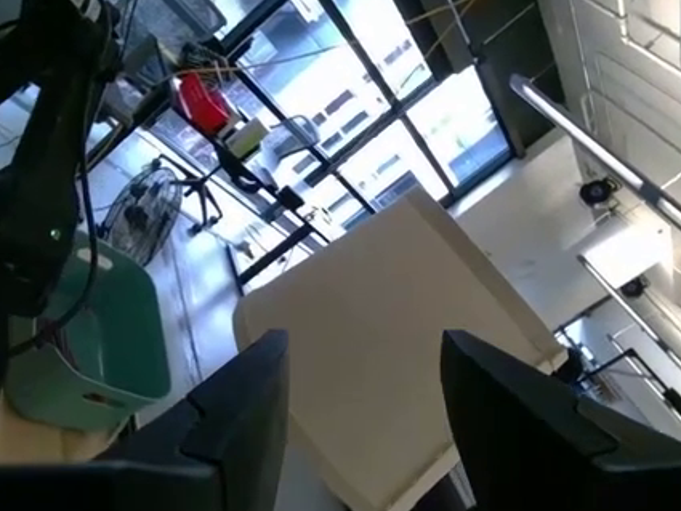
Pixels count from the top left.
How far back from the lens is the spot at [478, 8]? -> 4.26 metres.
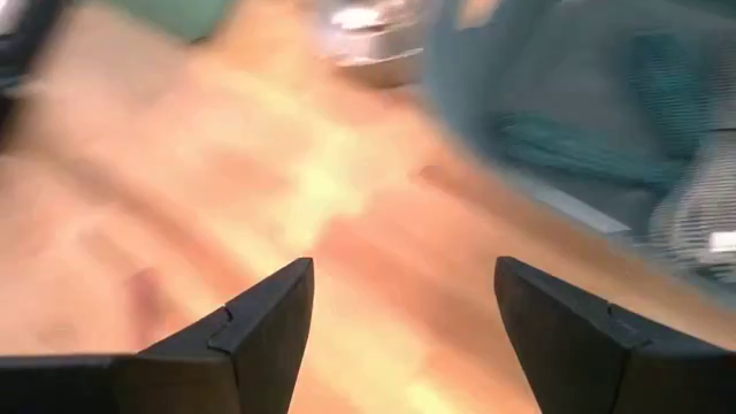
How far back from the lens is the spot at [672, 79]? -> 0.23 metres.
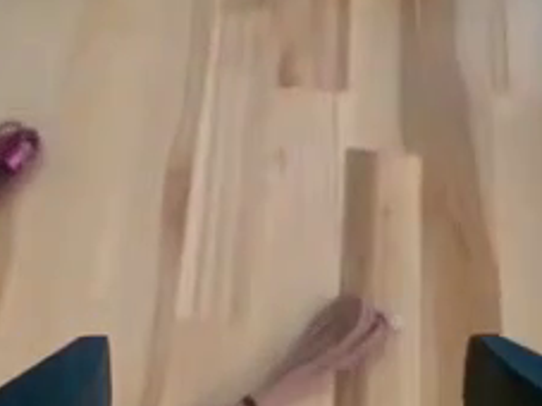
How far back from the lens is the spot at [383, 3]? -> 0.52 metres.
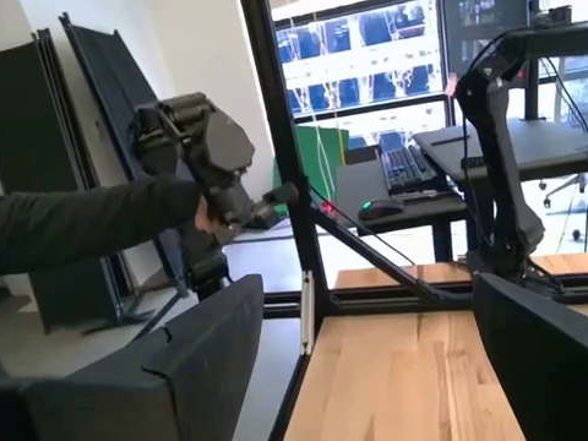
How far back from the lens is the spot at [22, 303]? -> 3.55 metres.
